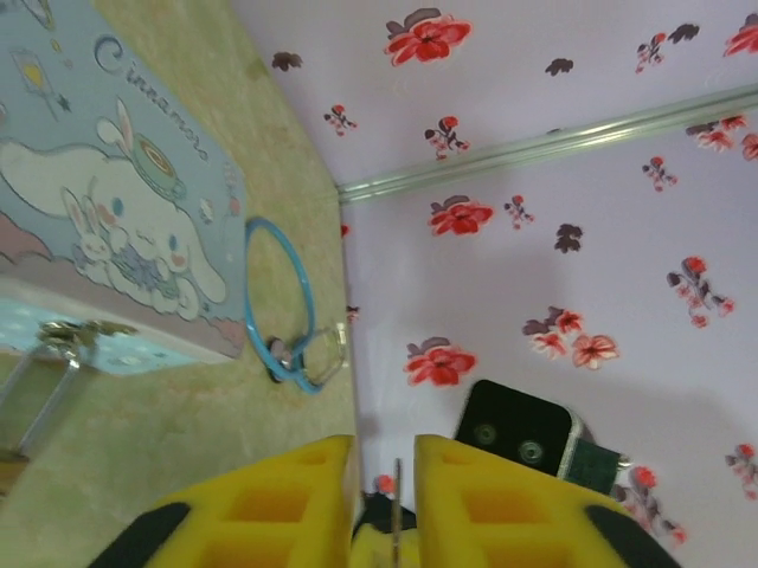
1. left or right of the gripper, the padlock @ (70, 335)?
Left.
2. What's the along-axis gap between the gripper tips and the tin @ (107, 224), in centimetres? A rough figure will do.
10 cm.
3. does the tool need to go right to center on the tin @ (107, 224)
No.
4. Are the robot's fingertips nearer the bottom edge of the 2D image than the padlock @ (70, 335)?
Yes.
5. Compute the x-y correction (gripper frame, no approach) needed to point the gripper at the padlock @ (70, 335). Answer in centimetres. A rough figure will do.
Left: 13 cm, down: 4 cm.
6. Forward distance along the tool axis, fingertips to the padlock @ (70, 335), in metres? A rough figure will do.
0.08 m.
